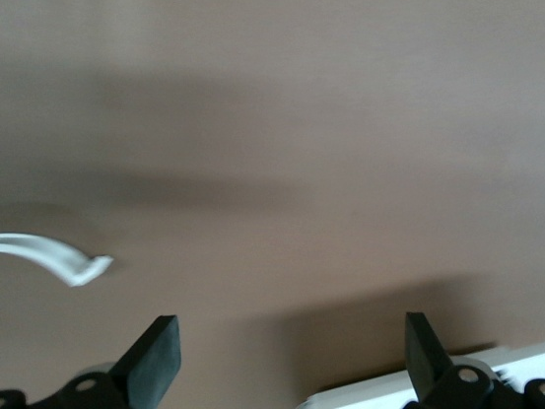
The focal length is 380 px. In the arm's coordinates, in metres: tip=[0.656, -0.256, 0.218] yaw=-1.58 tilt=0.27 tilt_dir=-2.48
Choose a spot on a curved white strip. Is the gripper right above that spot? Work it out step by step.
Curved white strip: at (53, 257)
Where the gripper would land: (269, 175)
Error right in the image ~ -0.200 m
Error up in the image ~ -0.059 m
Image right, in the arm's axes = (cos(yaw), sin(yaw)) = (cos(-1.58), sin(-1.58)) = (-0.009, -1.000)
Image up, in the arm's axes = (-sin(yaw), cos(yaw)) = (1.000, -0.009)
Move = error right * image right + error up * image up = -0.200 * (-0.009, -1.000) + (-0.059) * (1.000, -0.009) = (-0.057, 0.201) m
Target = tip + move = (0.656, -0.256) + (-0.057, 0.201) = (0.599, -0.055) m
Distance to move = sqrt((-0.057)**2 + 0.201**2) = 0.209 m
Lined up (within 0.02 m)? 0.209 >= 0.02, so no
